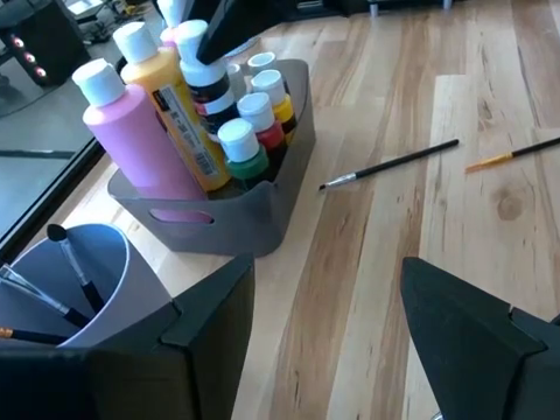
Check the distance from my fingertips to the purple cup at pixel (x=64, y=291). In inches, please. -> About 7.0 inches.
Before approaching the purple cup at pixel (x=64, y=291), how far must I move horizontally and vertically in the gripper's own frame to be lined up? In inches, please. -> Left 5.6 inches, down 2.4 inches.
